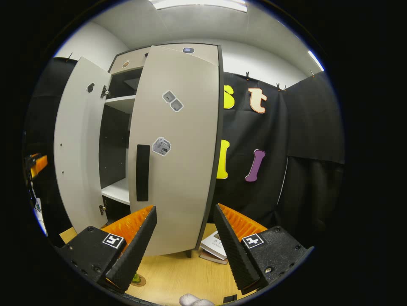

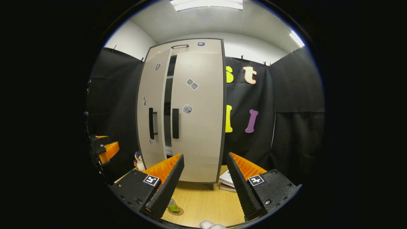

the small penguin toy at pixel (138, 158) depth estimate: 50.3 cm
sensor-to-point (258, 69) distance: 90.2 cm
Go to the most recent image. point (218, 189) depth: 48.3 cm
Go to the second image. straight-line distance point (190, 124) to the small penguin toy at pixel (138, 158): 49.5 cm
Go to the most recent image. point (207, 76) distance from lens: 38.7 cm
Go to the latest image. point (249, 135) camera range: 100.9 cm
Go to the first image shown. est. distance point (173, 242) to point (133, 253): 40.0 cm
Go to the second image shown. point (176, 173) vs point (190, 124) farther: point (190, 124)
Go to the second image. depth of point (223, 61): 38.0 cm
